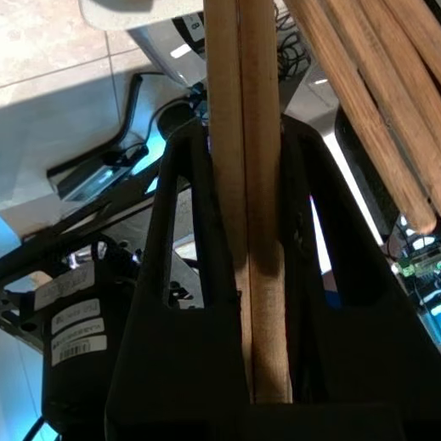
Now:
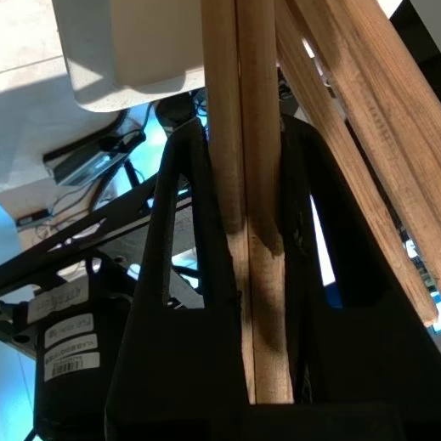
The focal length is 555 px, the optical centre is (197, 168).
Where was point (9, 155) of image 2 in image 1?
[13, 171]
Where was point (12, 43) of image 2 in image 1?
[15, 57]
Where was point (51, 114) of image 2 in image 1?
[54, 128]
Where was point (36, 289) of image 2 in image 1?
[42, 277]
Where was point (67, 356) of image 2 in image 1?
[74, 340]
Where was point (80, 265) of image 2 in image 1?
[86, 250]
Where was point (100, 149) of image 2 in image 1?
[103, 163]
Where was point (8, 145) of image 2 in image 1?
[12, 161]
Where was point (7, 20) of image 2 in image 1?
[10, 34]
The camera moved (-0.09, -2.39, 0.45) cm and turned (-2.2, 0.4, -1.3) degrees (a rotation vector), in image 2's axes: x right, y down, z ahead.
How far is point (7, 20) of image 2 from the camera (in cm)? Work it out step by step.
Same point in image 1: (10, 34)
Lens distortion: small
Corrected for the turn = (10, 34) rotated by (2.2, -0.4, 1.3) degrees = (7, 7)
Disparity in y = 7 − 20 = -13 px
Pixels from centre = 7 − 168 = -161 px
Depth = (focal length × move down − pixels from centre × move ahead) ÷ disparity = (555 × (-2.39) − (-161) × 0.45) ÷ (-13) = (-1326.45 − (-72.45)) ÷ (-13) = -1254 ÷ (-13) = 96.5 cm
